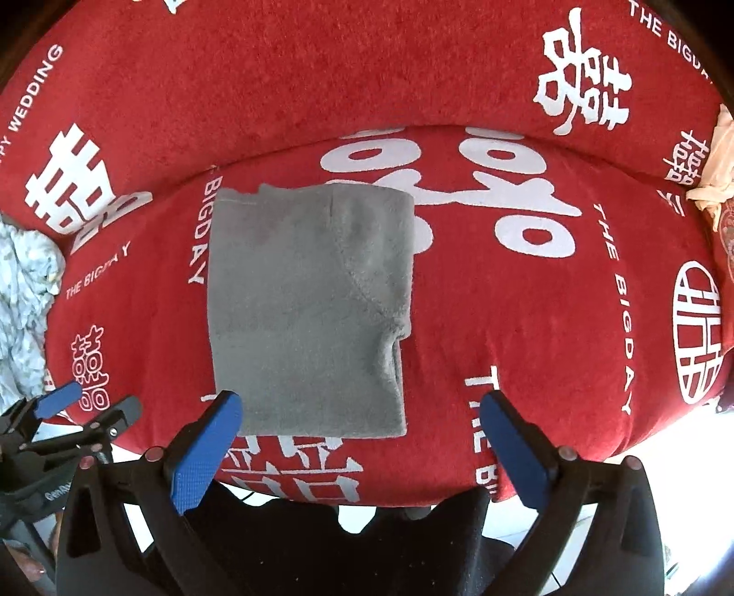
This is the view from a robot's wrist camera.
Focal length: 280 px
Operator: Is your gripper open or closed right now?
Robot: It is open.
Operator: What's the range from the camera to the red cover at (528, 321)? Report lengths in millimeters.
Robot: 285 mm
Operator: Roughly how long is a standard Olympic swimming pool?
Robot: A standard Olympic swimming pool is 50 metres long.
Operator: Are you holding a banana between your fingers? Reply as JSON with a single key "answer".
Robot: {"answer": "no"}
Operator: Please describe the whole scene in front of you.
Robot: A piece of grey fabric lies flat on a red padded surface printed with white Chinese characters and English words. The two jaws of my gripper, with blue pads, reach in from the bottom, and part of another gripper shows at the lower left. A pale patterned cloth is at the left edge.
Operator: Report the point-to-point distance between the red cover at (528, 321) and point (437, 113). Report lengths in millimeters.
Robot: 290 mm
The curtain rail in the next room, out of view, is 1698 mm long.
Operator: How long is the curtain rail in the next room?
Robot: The curtain rail is 1698 mm long.
